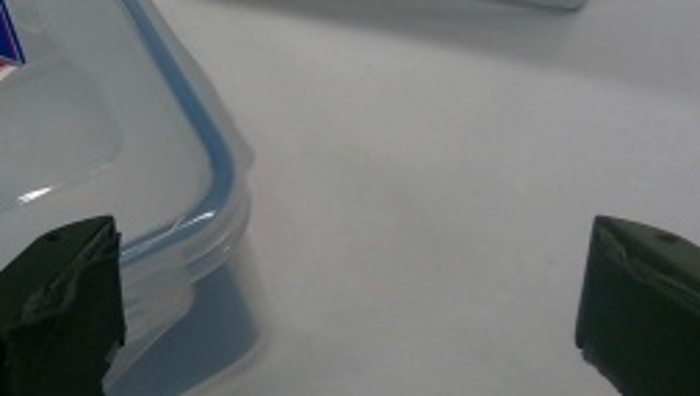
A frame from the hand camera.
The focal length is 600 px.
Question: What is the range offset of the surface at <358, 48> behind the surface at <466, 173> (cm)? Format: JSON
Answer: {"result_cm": 4.6}

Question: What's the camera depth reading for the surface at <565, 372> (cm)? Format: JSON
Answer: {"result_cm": 16.1}

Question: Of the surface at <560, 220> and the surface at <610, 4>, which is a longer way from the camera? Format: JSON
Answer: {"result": "surface at <610, 4>"}

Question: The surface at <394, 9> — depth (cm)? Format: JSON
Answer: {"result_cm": 26.6}

